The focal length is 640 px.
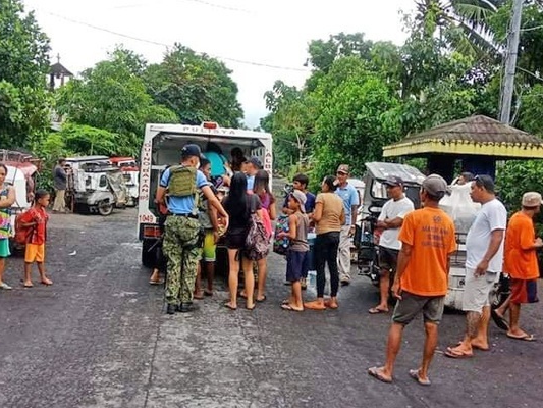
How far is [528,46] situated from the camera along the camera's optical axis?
708 inches

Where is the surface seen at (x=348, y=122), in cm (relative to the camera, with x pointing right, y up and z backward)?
(229, 240, -1883)

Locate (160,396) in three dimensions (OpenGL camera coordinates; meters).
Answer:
(-0.84, -1.45, -4.78)

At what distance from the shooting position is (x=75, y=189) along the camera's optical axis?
69.9 feet

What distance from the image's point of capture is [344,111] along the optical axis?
61.8 ft

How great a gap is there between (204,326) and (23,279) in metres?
3.71

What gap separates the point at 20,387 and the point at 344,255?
598 cm

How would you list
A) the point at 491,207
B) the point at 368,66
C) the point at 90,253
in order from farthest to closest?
1. the point at 368,66
2. the point at 90,253
3. the point at 491,207

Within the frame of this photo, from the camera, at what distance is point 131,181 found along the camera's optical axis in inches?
1000

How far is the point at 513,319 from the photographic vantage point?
749cm

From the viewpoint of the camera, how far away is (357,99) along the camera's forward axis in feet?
61.1

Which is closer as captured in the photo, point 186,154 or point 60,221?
point 186,154

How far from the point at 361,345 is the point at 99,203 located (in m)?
16.6

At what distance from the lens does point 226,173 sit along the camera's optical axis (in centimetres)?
1032

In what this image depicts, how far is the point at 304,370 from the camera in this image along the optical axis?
18.5 feet

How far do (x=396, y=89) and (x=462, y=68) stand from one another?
1884 mm

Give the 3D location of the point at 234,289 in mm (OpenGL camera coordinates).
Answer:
(-450, -1044, -7791)

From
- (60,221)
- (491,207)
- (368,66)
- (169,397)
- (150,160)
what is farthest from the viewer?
(368,66)

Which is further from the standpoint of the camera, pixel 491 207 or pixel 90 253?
pixel 90 253

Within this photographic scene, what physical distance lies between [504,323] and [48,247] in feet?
30.1

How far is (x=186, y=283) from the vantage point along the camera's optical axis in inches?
296

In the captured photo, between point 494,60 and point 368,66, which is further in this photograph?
point 368,66

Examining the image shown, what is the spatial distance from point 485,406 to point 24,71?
12.1 meters
